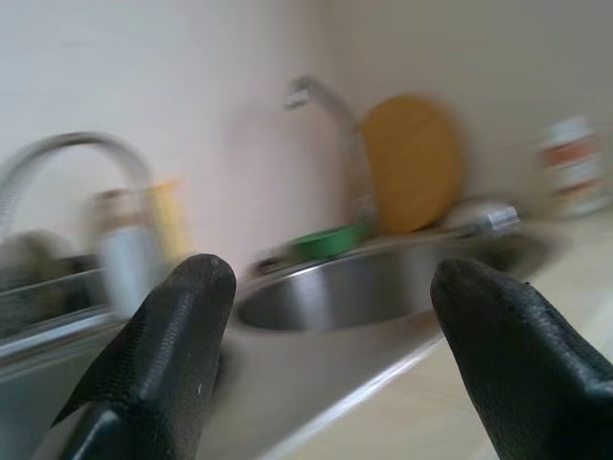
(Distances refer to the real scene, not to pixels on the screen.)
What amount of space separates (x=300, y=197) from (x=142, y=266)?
0.37 metres

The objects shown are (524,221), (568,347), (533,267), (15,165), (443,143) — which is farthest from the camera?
(443,143)

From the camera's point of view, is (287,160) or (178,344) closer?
(178,344)

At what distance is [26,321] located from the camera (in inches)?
19.10

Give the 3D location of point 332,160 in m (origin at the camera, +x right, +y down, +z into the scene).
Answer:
(0.054, -0.156, 0.878)

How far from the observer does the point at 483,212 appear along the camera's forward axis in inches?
26.01

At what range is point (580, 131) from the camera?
55.3cm

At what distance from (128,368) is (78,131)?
2.029 ft

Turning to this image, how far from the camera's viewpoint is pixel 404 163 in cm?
81.2

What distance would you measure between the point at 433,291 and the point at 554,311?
0.04m

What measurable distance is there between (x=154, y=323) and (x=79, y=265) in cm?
53.8

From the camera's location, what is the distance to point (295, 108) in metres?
0.83

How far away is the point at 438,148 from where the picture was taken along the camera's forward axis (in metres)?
0.79

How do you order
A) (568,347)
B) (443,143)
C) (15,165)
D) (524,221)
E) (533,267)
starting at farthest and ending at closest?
1. (443,143)
2. (524,221)
3. (15,165)
4. (533,267)
5. (568,347)

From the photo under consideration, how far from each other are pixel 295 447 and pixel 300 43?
0.84m

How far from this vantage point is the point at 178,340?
6.5 cm

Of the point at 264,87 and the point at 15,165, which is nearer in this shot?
the point at 15,165

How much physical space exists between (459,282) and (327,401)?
0.18 meters

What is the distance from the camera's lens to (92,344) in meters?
0.49

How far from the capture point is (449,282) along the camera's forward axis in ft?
0.31

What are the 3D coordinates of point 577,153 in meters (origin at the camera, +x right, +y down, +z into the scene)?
(0.383, -0.109, 0.552)

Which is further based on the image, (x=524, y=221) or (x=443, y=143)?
(x=443, y=143)

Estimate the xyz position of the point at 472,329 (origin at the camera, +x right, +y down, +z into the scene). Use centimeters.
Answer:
(3.5, 2.1, 8.3)
